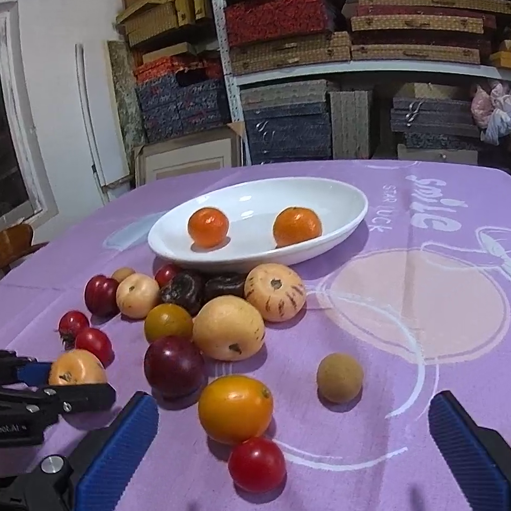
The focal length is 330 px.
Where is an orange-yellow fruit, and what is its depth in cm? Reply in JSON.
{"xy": [235, 407], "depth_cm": 15.5}
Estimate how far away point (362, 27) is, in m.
0.95
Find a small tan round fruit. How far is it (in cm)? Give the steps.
Position in the image: (338, 378)
Endpoints: (340, 352), (340, 404)
Size in the image = 404 − 352 = 52 px
Physical size ≈ 3.0 cm
Distance = focal length × physical size ÷ size in the image = 330 × 3.0 ÷ 52 = 19.0 cm
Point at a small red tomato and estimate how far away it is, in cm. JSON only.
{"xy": [257, 463], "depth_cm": 13.8}
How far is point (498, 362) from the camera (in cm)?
19.1
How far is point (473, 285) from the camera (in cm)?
26.4
